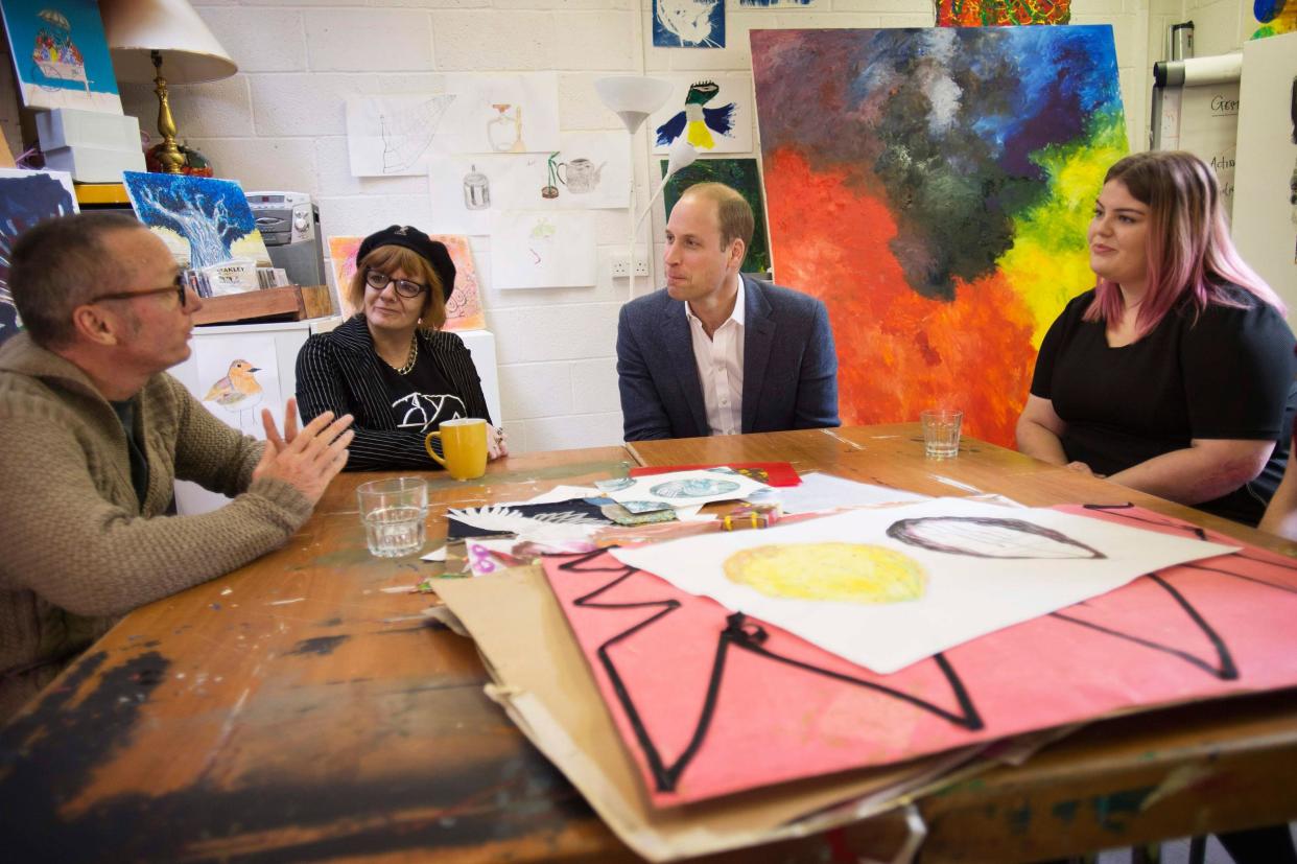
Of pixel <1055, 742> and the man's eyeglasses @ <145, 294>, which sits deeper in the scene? the man's eyeglasses @ <145, 294>
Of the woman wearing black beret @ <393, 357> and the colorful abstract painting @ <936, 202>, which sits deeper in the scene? the colorful abstract painting
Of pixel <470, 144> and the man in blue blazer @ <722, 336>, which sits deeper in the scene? pixel <470, 144>
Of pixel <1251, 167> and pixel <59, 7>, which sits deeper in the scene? pixel <1251, 167>
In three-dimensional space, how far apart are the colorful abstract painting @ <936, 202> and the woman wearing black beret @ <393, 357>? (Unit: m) approx. 1.83 m
